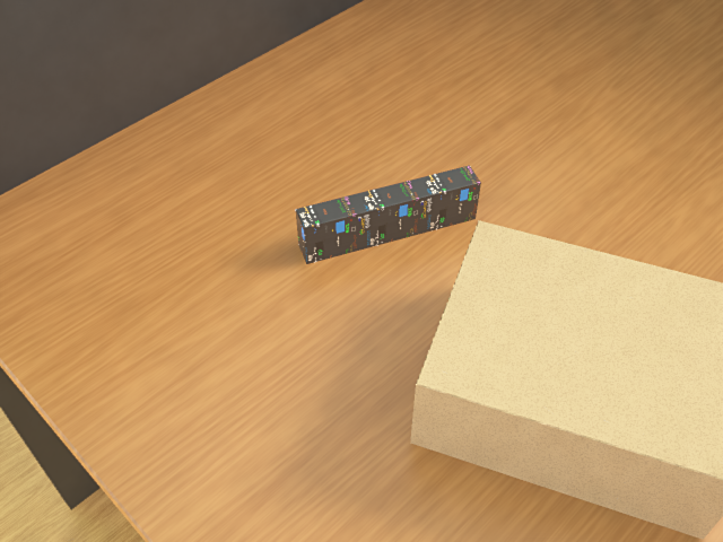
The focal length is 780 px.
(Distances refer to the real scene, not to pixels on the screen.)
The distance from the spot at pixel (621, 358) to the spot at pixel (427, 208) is 10 in.
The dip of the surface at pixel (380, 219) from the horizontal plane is 90°.
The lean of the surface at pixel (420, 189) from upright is 90°.
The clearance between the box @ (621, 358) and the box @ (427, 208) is 3 in.
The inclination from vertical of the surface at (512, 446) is 0°.
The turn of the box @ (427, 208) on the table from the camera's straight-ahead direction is 70°.
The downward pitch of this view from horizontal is 50°.
